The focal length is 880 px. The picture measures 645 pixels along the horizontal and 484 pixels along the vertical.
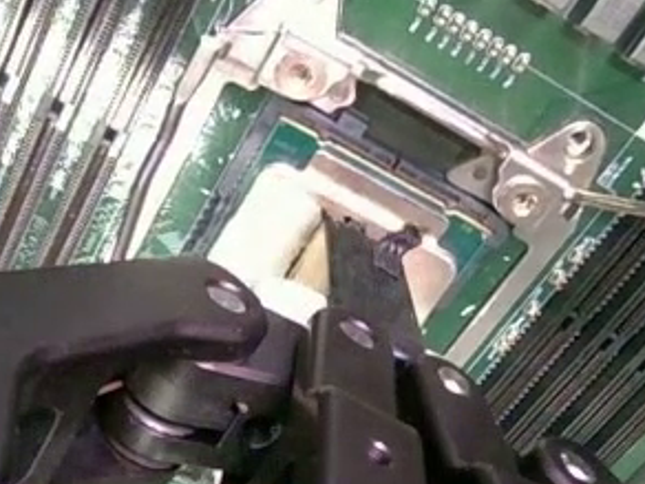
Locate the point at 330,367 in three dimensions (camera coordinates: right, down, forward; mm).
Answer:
(1, 16, 109)

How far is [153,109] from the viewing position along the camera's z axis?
0.157 m

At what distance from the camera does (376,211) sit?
0.531 ft

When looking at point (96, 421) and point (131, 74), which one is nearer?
point (96, 421)

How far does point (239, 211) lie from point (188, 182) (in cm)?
1.1

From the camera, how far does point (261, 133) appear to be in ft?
0.519

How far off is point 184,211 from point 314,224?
0.025 meters

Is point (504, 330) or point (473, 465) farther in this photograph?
point (504, 330)

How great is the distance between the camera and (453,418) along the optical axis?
0.376 ft

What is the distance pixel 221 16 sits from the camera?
0.151 m

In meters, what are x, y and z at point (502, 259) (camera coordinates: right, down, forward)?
(0.035, 0.004, 0.174)

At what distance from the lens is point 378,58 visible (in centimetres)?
15.5

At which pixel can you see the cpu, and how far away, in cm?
(275,217), 16.1 cm

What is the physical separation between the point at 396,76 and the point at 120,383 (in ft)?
0.242

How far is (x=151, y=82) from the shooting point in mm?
155

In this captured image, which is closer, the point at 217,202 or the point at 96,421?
the point at 96,421

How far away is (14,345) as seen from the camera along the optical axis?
0.270 ft

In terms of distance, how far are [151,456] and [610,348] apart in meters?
0.110
